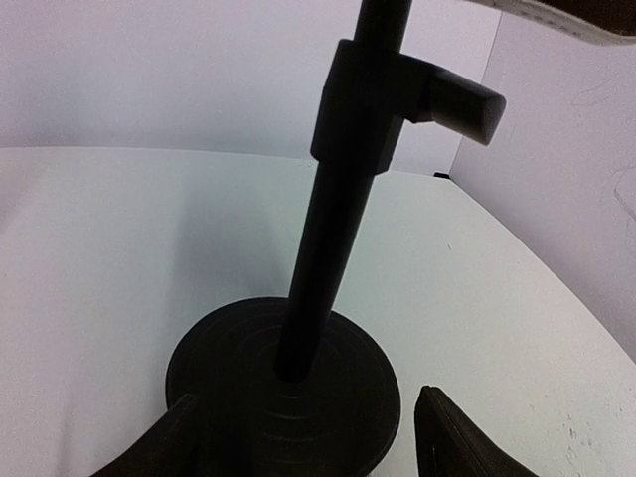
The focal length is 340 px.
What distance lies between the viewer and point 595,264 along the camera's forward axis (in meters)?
0.297

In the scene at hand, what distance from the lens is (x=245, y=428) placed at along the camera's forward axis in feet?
0.395

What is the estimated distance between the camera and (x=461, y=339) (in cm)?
21.1

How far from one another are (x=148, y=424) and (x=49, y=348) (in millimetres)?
71

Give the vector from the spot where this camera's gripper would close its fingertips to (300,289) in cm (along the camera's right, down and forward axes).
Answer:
(-0.3, -3.6, 1.8)

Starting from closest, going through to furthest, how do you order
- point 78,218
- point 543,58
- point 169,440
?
point 169,440
point 78,218
point 543,58

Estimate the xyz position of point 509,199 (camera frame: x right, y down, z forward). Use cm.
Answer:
(28.3, -5.7, 43.1)

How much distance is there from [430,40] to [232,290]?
44.4 cm

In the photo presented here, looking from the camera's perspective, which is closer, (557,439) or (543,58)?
(557,439)

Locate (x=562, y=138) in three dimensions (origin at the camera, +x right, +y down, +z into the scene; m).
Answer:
(0.320, -0.128, 0.340)

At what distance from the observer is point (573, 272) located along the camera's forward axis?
325 millimetres

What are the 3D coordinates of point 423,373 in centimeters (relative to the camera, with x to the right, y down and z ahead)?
(6.5, 7.8, 18.1)

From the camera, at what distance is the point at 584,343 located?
22.7 centimetres

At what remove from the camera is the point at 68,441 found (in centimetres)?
10.2

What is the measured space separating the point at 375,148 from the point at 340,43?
0.093 feet

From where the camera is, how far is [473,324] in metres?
0.226

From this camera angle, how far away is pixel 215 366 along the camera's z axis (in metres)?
0.141

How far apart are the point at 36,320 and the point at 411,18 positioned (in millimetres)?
524

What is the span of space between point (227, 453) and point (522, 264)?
0.340 metres

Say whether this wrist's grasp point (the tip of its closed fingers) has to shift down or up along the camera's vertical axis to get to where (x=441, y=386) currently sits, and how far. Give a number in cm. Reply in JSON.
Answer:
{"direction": "down", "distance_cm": 3.2}

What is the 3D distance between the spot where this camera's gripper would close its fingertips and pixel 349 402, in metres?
0.054

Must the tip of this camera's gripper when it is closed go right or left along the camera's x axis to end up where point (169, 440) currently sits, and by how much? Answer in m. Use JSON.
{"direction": "left", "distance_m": 0.034}

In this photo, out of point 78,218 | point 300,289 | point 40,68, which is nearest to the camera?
point 300,289

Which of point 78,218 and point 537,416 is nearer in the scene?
point 537,416

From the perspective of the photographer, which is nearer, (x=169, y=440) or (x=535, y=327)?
(x=169, y=440)

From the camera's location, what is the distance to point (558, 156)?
348 mm

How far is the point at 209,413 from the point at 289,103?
1.306ft
